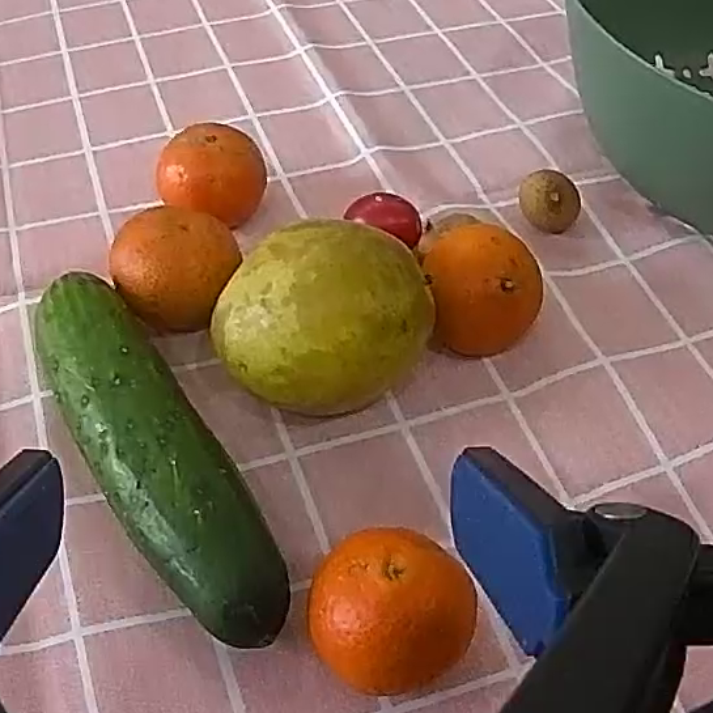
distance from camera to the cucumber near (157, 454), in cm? 26.6 centimetres
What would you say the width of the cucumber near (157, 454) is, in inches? 1.4 inches
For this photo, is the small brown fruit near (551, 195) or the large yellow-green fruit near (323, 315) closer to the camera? the large yellow-green fruit
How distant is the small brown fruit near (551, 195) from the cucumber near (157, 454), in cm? 18.7 centimetres
